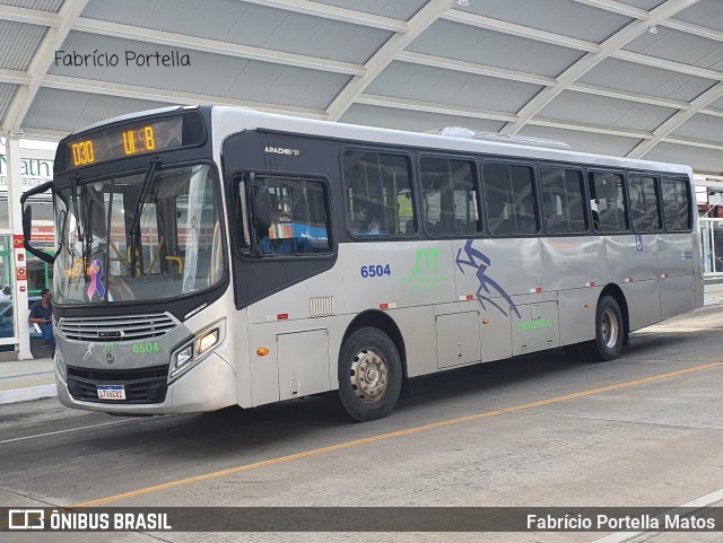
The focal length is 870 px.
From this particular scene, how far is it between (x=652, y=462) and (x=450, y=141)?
537cm

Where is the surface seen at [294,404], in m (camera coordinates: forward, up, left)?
(11.46, -1.76, 0.89)

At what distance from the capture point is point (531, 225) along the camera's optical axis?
1244 centimetres

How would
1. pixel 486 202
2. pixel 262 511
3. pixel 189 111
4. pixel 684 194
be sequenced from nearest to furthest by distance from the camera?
pixel 262 511, pixel 189 111, pixel 486 202, pixel 684 194

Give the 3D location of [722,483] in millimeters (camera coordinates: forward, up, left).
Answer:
(6379, -1564, -2658)

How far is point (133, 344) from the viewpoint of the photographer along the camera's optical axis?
818cm

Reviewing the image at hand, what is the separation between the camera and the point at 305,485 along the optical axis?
22.6 feet

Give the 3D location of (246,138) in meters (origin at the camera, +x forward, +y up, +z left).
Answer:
(8.59, 1.32, 1.14)

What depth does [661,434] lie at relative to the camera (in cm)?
817

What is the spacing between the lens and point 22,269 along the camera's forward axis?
18922 mm

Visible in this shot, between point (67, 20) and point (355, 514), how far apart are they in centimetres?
1328

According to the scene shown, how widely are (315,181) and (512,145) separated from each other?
13.8ft

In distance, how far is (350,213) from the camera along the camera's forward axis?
31.6 ft

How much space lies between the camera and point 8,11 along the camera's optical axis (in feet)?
52.3

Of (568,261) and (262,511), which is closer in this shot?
(262,511)

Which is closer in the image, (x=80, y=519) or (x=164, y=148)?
(x=80, y=519)

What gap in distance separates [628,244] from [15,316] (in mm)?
12853

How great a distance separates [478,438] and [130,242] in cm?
386

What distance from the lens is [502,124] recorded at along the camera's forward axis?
26172 millimetres

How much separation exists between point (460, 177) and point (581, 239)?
3183 mm

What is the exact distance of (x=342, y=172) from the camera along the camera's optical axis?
9.61 meters

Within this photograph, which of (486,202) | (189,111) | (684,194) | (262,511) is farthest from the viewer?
(684,194)

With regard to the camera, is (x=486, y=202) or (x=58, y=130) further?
(x=58, y=130)
